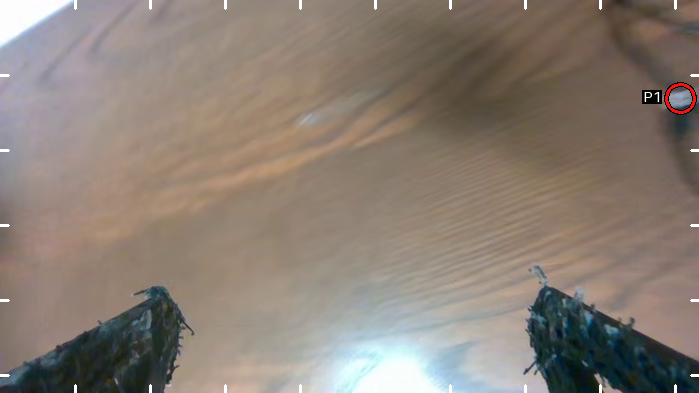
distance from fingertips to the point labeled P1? approximately 12.0 inches
